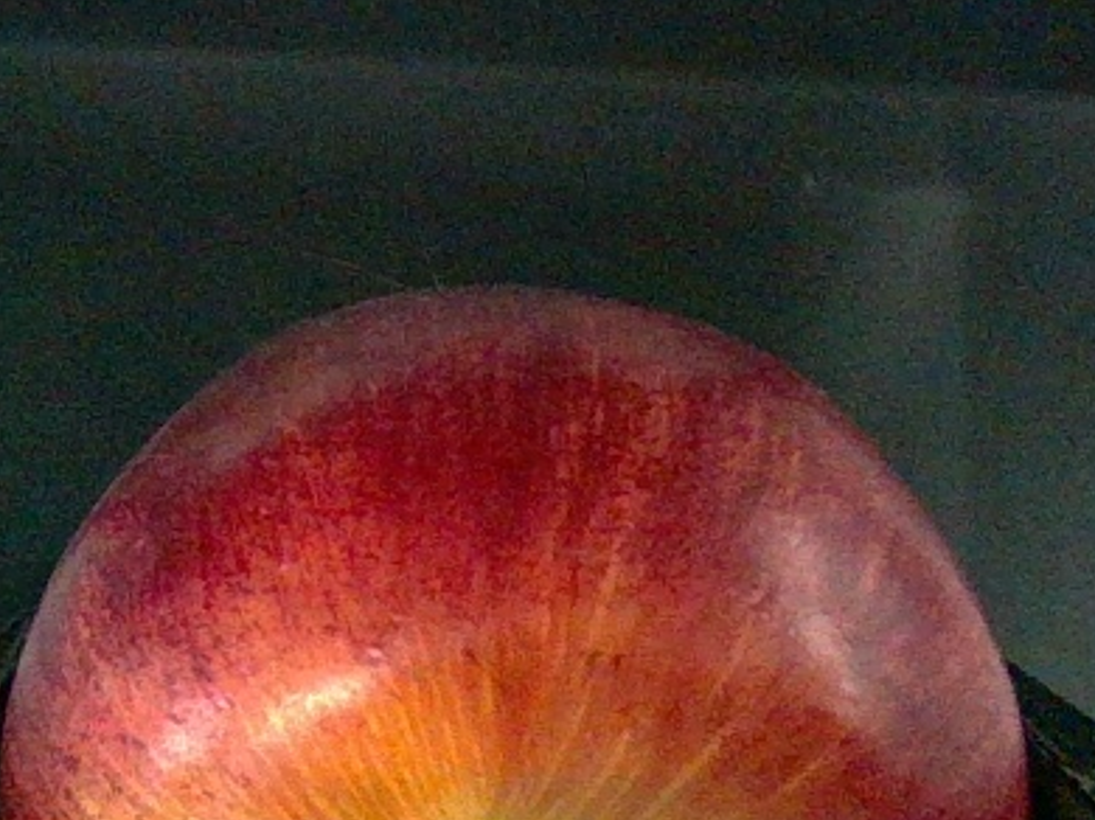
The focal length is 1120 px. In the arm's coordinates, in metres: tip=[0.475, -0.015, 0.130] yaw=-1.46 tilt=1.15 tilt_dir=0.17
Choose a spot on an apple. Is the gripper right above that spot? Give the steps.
Apple: at (506, 669)
Spot straight below the gripper: (481, 654)
Gap right in the image ≈ 0.002 m
Gap up in the image ≈ -0.016 m
Image right, in the arm's axes = (cos(yaw), sin(yaw)) = (cos(-1.46), sin(-1.46)) = (0.111, -0.994)
Image up, in the arm's axes = (-sin(yaw), cos(yaw)) = (0.994, 0.111)
Move = gap right × image right + gap up × image up = 0.002 × (0.111, -0.994) + (-0.016) × (0.994, 0.111) = (-0.016, -0.004) m
Target = tip + move = (0.475, -0.015) + (-0.016, -0.004) = (0.459, -0.019) m
Length of the move = √((-0.016)² + (-0.004)²) = 0.016 m
Lined up (within 0.02 m)? 0.016 < 0.02, so yes
